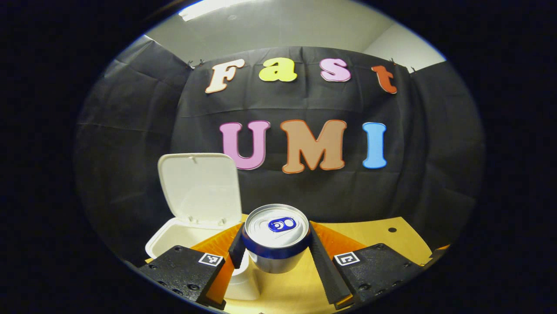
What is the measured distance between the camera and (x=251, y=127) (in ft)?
2.317

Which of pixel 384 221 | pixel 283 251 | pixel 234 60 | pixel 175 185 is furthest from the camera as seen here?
pixel 234 60

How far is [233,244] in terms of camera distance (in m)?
0.085

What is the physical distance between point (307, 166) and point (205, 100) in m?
0.800

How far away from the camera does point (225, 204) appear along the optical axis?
271 mm

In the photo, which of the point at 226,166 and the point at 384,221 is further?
the point at 384,221

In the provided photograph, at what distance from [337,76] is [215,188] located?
33.80 inches

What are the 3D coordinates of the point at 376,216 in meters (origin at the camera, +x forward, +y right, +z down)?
(0.644, 0.629, 0.421)

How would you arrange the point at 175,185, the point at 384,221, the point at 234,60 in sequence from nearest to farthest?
the point at 175,185, the point at 384,221, the point at 234,60

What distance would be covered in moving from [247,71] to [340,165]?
2.786 feet

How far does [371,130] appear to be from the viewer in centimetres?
60.2

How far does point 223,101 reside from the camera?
0.730 m

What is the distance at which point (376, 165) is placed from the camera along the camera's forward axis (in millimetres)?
612

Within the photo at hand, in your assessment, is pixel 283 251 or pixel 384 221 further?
pixel 384 221

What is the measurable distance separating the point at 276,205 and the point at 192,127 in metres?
0.906

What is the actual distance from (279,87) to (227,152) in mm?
515

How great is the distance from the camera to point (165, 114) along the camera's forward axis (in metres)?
0.624

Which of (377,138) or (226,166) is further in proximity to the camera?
(377,138)

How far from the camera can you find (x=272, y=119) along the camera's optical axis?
2.275 feet

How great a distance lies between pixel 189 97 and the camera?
2.496ft

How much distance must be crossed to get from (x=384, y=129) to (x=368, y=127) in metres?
0.106

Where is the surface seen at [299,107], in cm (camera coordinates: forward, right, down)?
(67.3, 10.8, -30.2)

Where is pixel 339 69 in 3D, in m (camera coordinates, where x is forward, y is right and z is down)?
(0.613, 0.370, -0.617)
